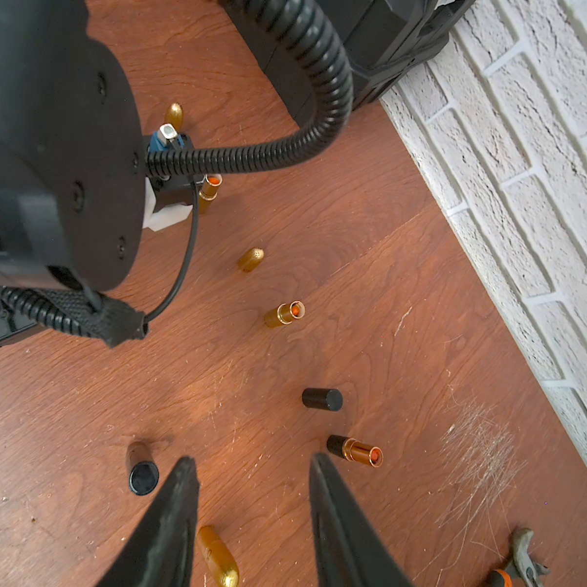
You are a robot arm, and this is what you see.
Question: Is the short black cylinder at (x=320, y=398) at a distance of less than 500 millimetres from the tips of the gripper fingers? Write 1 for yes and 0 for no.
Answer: 1

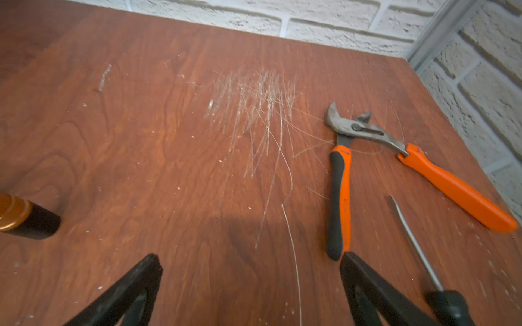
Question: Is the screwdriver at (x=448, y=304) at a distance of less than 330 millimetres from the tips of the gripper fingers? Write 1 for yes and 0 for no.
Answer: 1

